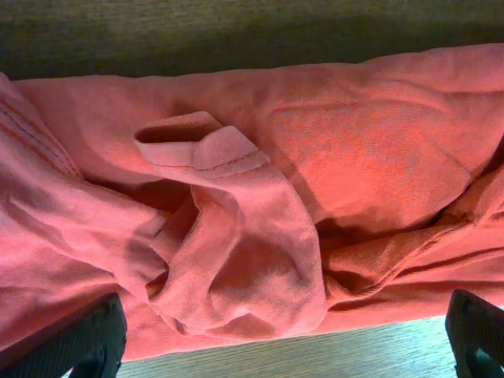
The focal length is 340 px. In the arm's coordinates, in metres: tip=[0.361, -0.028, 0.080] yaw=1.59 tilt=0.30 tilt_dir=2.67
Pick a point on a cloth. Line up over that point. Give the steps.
Cloth: pixel (284, 200)
Spot straight below the gripper: (267, 240)
Offset right in the image ≈ 0.006 m
Offset up in the image ≈ 0.021 m
Image right, in the arm's axes = (cos(yaw), sin(yaw)) = (cos(1.59), sin(1.59)) = (-0.019, 1.000)
Image up, in the arm's axes = (-sin(yaw), cos(yaw)) = (-1.000, -0.019)
Move = offset right × image right + offset up × image up = 0.006 × (-0.019, 1.000) + 0.021 × (-1.000, -0.019) = (-0.021, 0.006) m
Goal = tip + move = (0.361, -0.028) + (-0.021, 0.006) = (0.340, -0.022) m
Length of the move = √((-0.021)² + 0.006²) = 0.022 m
Lined up before the move (within 0.02 m)? 0.022 ≥ 0.02, so no
